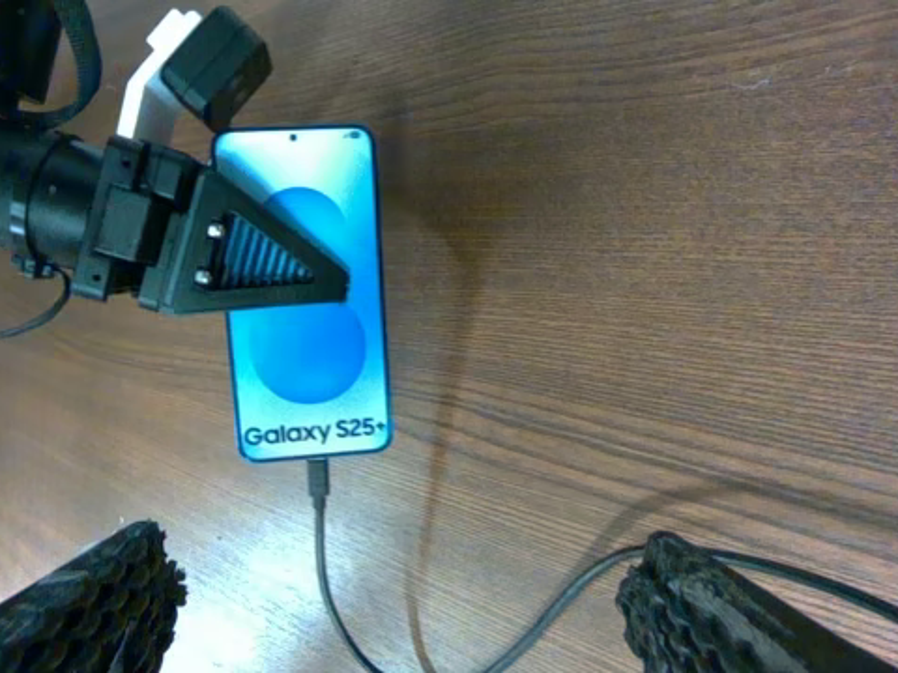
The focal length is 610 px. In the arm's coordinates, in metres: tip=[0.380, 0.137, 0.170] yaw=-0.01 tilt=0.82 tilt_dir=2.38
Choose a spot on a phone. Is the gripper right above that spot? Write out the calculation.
Phone: at (311, 365)
Where the gripper would land: (694, 458)
Offset right in the picture ≈ -0.152 m
Offset up in the picture ≈ 0.037 m
Picture right, in the arm's axes = (cos(yaw), sin(yaw)) = (cos(-0.01), sin(-0.01)) = (1.000, -0.010)
Picture up, in the arm's axes = (-sin(yaw), cos(yaw)) = (0.010, 1.000)
Move = offset right × picture right + offset up × picture up = -0.152 × (1.000, -0.010) + 0.037 × (0.010, 1.000) = (-0.152, 0.039) m
Target = tip + move = (0.380, 0.137) + (-0.152, 0.039) = (0.228, 0.176) m
Distance to move = √((-0.152)² + 0.039²) = 0.157 m
Lined up (within 0.02 m)? 0.157 ≥ 0.02, so no
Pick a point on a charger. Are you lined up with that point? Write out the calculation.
Charger: at (322, 533)
Where the gripper would land: (694, 458)
Offset right in the picture ≈ -0.205 m
Offset up in the picture ≈ -0.058 m
Picture right, in the arm's axes = (cos(yaw), sin(yaw)) = (cos(-0.01), sin(-0.01)) = (1.000, -0.010)
Picture up, in the arm's axes = (-sin(yaw), cos(yaw)) = (0.010, 1.000)
Move = offset right × picture right + offset up × picture up = -0.205 × (1.000, -0.010) + (-0.058) × (0.010, 1.000) = (-0.206, -0.056) m
Target = tip + move = (0.380, 0.137) + (-0.206, -0.056) = (0.174, 0.081) m
Distance to move = √((-0.206)² + (-0.056)²) = 0.213 m
Lined up (within 0.02 m)? 0.213 ≥ 0.02, so no
